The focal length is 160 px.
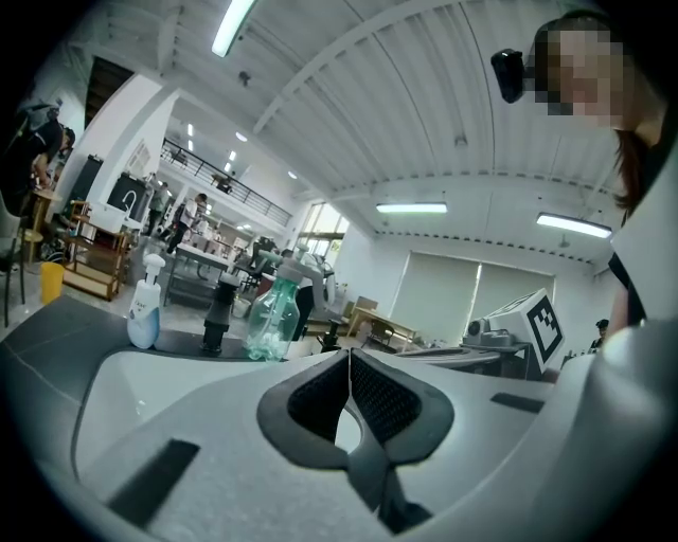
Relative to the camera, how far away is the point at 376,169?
2.213 m

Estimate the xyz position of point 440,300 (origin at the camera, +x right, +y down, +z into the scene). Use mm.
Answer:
(2216, 698, 3307)

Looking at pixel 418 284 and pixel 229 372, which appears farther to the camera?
pixel 418 284

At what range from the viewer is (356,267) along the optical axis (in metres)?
4.781

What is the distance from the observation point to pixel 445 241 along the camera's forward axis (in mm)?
3414

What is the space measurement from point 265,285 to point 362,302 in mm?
2681

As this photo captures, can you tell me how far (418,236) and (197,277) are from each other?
4585 mm

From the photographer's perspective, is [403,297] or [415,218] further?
[403,297]

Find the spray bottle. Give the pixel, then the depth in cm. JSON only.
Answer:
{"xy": [272, 317], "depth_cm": 37.5}

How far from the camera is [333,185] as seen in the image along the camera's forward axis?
3.091 meters

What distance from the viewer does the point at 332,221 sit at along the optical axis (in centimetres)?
487.5

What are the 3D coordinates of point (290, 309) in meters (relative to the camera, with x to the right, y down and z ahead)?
(-0.138, 0.105, 0.403)

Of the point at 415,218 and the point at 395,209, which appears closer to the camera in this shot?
the point at 395,209

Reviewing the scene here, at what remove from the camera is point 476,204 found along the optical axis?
79.09 inches

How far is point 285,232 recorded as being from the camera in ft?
16.039

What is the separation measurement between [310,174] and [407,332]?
144.03 inches

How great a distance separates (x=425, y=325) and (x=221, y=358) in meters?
3.906

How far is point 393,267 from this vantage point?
162.16 inches
